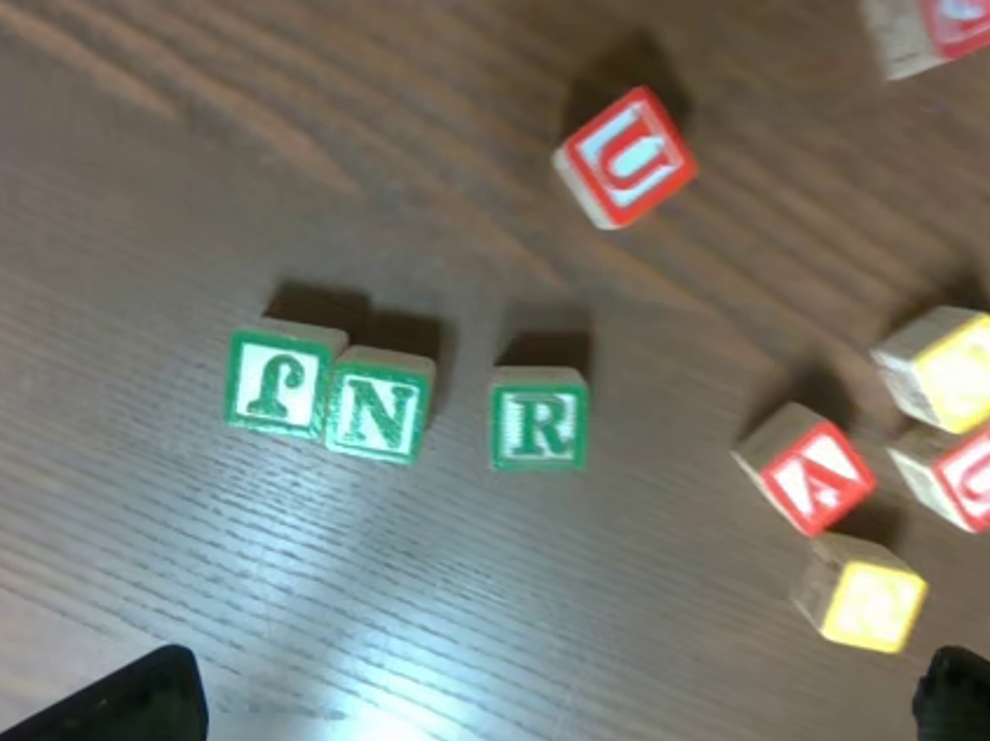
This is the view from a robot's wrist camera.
**Question:** what's the side-to-side gap from the fingers to the wooden block located at x=948, y=362
Round it.
**Answer:** 13 centimeters to the right

**Question:** What's the along-axis gap between the gripper tips and the wooden block located at x=948, y=362? Round it.
**Answer:** Approximately 16 centimeters

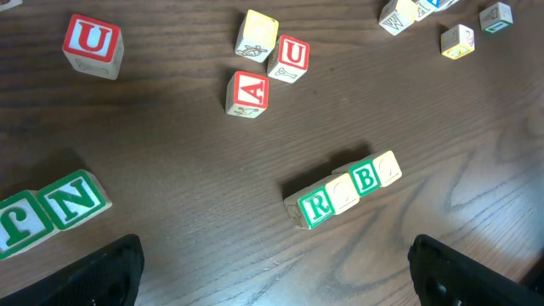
**Question:** what's the side-to-side gap from the fingers to the green-faced cube located at x=74, y=199
Round it.
**Answer:** 13 centimeters to the left

**Question:** What's the along-axis gap between the gripper tips and the green-faced cube located at x=74, y=199? Round it.
**Answer:** Approximately 7 centimeters

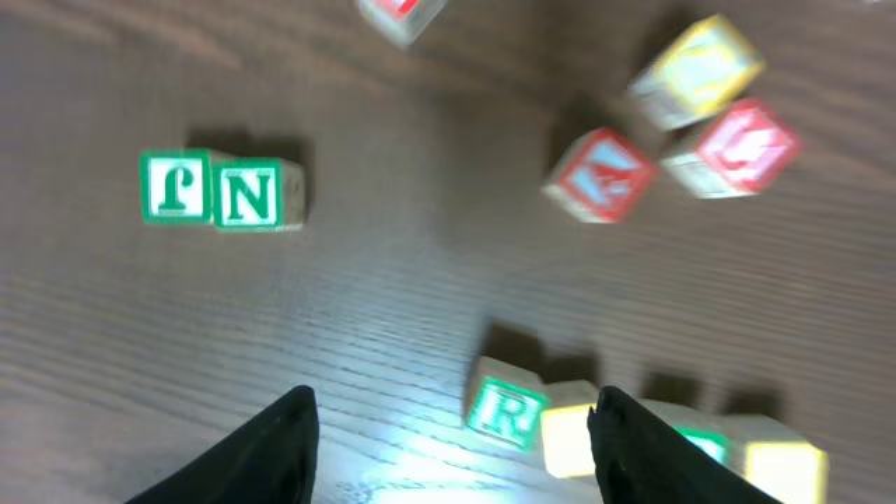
**Question:** what's the side-to-side gap from the fingers to the green-faced cube located at x=175, y=172
Round it.
**Answer:** 12 centimeters to the left

**Question:** What's the along-axis gap between the gripper tips and the wooden block located at x=707, y=67? Round it.
**Answer:** Approximately 13 centimeters

